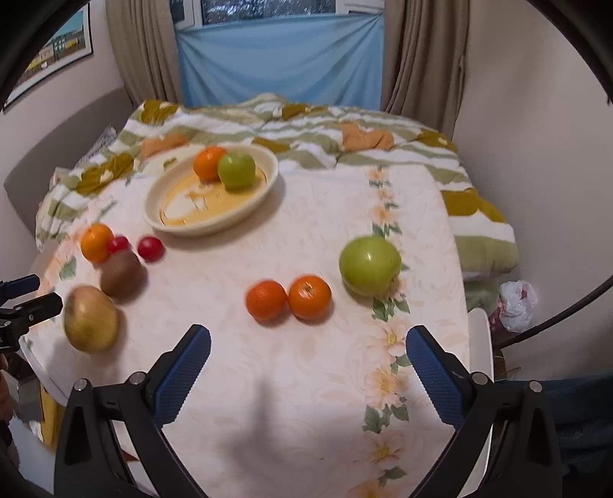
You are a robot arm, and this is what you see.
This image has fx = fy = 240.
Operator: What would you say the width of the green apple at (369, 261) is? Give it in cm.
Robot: 4.9 cm
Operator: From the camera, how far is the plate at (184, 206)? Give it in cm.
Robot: 29.1 cm
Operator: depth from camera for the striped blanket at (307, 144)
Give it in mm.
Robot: 655 mm
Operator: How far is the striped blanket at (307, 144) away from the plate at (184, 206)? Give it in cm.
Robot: 49.2 cm
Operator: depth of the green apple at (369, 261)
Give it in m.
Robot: 0.183 m
